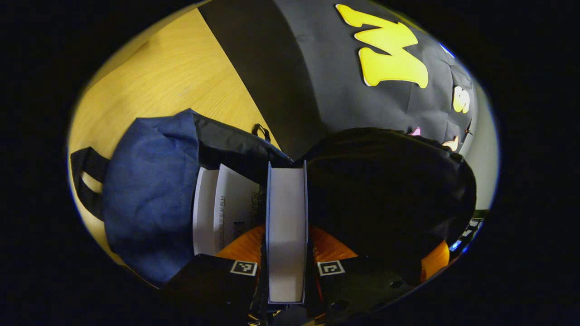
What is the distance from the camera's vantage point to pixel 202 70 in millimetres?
183

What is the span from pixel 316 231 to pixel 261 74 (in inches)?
16.26

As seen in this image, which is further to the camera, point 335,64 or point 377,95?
point 377,95

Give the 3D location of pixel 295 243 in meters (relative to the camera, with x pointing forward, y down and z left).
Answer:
(0.104, 0.072, -0.005)

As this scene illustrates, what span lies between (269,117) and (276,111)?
3.6cm

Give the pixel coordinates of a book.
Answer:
[287,226]

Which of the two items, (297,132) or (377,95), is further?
(297,132)

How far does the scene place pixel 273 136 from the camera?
0.51m

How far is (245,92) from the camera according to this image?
36.2cm

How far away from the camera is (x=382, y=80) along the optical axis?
294 millimetres

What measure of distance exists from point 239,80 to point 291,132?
26.7cm

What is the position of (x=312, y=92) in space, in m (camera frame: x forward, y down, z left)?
(0.360, -0.238, -0.069)

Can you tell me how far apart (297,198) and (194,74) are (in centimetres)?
27.9

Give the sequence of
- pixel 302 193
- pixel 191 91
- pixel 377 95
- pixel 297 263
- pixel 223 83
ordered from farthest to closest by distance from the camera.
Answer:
1. pixel 377 95
2. pixel 223 83
3. pixel 191 91
4. pixel 302 193
5. pixel 297 263

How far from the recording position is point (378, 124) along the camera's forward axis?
43.7 cm

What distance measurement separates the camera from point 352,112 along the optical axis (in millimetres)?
411

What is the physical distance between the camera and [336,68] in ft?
0.95

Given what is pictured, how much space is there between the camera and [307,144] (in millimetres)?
544
